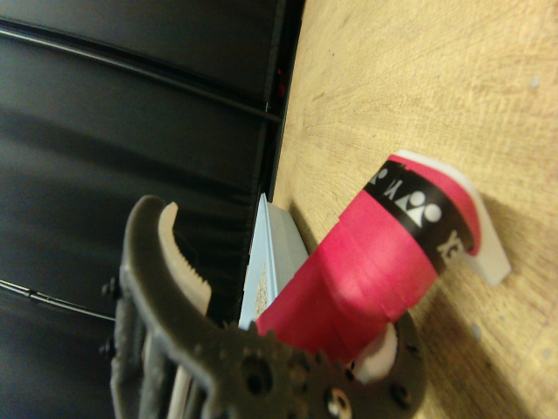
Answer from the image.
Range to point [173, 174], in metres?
Around 0.60 metres.

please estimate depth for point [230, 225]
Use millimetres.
Approximately 643 millimetres.

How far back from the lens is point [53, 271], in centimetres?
59 centimetres from the camera.

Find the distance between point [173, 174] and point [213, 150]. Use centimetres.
They're about 11 centimetres apart.

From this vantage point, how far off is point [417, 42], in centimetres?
Approximately 13 centimetres.

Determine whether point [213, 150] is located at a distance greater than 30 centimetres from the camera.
yes

